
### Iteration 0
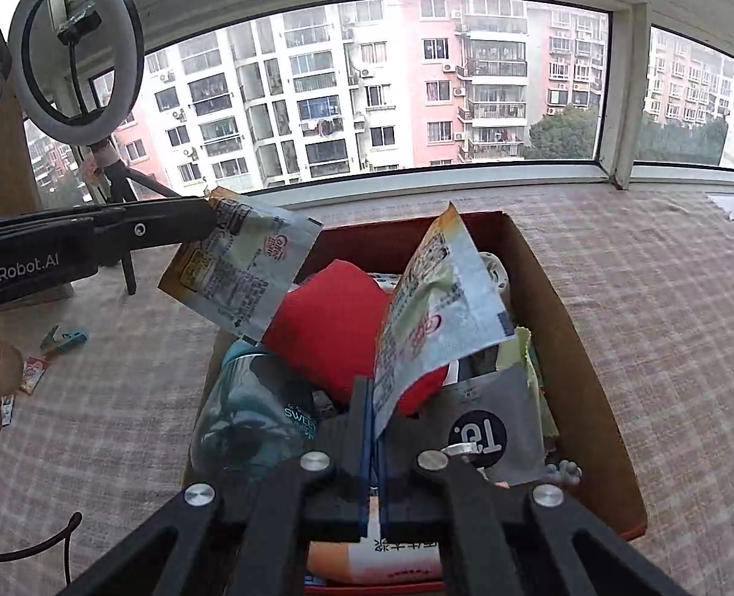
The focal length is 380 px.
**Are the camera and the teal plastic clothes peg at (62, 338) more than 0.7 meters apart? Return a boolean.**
False

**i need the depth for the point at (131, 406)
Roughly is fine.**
0.33 meters

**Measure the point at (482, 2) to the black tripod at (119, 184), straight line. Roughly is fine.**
0.57 meters

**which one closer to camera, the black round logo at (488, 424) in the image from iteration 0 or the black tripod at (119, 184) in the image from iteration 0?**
The black round logo

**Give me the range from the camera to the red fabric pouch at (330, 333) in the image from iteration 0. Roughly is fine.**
0.22 meters


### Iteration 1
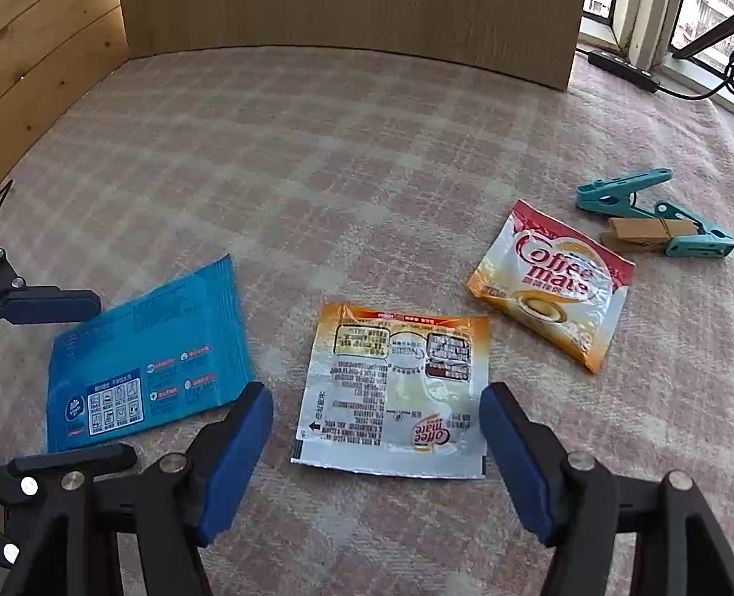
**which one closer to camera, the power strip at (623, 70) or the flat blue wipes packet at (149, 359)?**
The flat blue wipes packet

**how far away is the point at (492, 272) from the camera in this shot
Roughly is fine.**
0.14 meters

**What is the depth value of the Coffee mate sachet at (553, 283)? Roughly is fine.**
0.14 meters


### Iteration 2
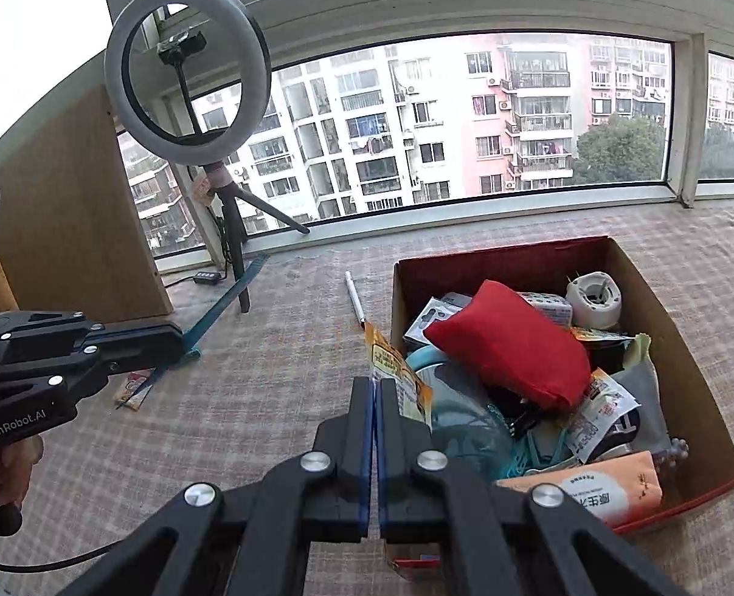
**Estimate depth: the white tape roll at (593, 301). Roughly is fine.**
0.33 meters

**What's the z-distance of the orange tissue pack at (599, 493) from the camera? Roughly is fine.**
0.17 meters

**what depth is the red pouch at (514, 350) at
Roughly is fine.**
0.24 meters

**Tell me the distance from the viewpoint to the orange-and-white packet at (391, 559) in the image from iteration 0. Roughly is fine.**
0.15 meters

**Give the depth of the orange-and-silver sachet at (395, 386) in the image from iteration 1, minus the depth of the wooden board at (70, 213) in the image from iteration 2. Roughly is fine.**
-0.38 meters

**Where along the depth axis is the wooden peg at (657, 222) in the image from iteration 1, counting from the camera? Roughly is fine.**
0.14 meters

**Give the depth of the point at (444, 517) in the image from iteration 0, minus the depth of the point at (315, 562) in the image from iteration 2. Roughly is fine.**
-0.19 meters

